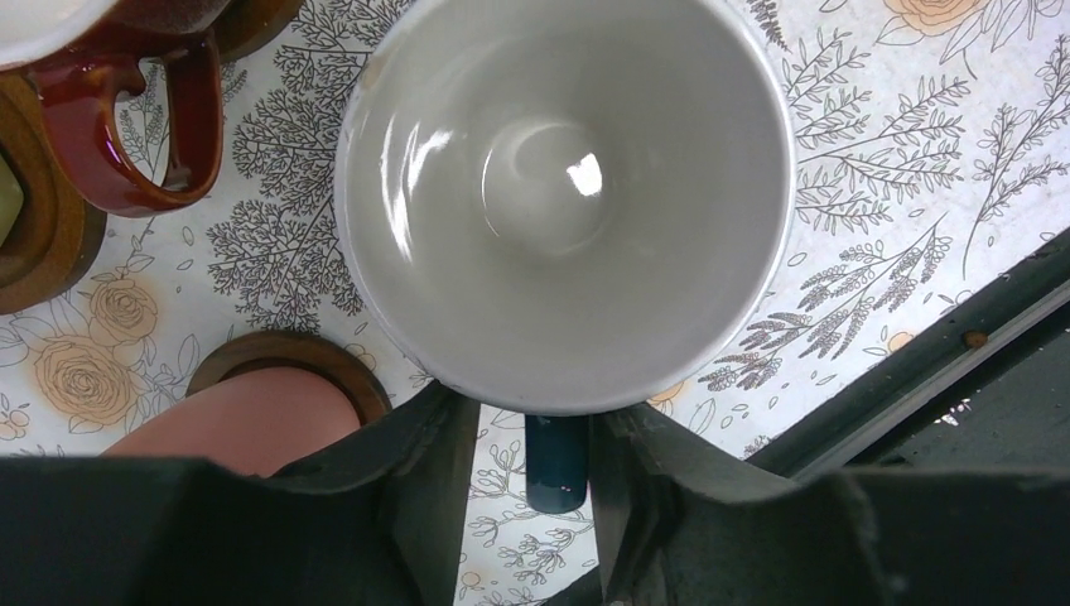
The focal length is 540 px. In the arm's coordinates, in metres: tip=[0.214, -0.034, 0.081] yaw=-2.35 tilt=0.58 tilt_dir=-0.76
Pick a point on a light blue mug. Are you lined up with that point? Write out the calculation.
Light blue mug: at (562, 190)
Spot straight below the gripper: (529, 377)
Offset right in the picture ≈ 0.008 m
Offset up in the picture ≈ 0.050 m
Picture right, in the arm's axes = (cos(yaw), sin(yaw)) = (cos(-2.35), sin(-2.35)) = (-0.703, -0.711)
Picture up, in the arm's axes = (-sin(yaw), cos(yaw)) = (0.711, -0.703)
Move = offset right * picture right + offset up * picture up = 0.008 * (-0.703, -0.711) + 0.050 * (0.711, -0.703) = (0.030, -0.041) m
Goal = tip + move = (0.214, -0.034) + (0.030, -0.041) = (0.244, -0.075) m
Length of the move = sqrt(0.030^2 + (-0.041)^2) = 0.051 m
Lined up (within 0.02 m)? 0.051 >= 0.02, so no
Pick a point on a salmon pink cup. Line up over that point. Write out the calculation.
Salmon pink cup: at (240, 423)
Spot straight below the gripper: (529, 377)
Offset right in the picture ≈ -0.089 m
Offset up in the picture ≈ -0.022 m
Picture right, in the arm's axes = (cos(yaw), sin(yaw)) = (cos(-2.35), sin(-2.35)) = (-0.703, -0.711)
Picture up, in the arm's axes = (-sin(yaw), cos(yaw)) = (0.711, -0.703)
Move = offset right * picture right + offset up * picture up = -0.089 * (-0.703, -0.711) + (-0.022) * (0.711, -0.703) = (0.047, 0.079) m
Goal = tip + move = (0.214, -0.034) + (0.047, 0.079) = (0.261, 0.045) m
Length of the move = sqrt(0.047^2 + 0.079^2) = 0.092 m
Lined up to begin with (within 0.02 m)? 0.092 >= 0.02, so no
